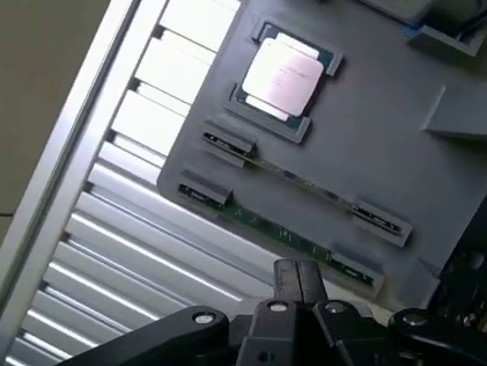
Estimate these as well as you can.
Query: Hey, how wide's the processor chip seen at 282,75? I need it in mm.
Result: Just about 42 mm.
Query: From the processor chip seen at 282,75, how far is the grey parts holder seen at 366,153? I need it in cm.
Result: Straight line: 7.5 cm.
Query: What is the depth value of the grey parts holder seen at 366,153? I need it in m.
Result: That's 0.299 m.
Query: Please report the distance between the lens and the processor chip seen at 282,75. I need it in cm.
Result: Close to 28.5 cm.
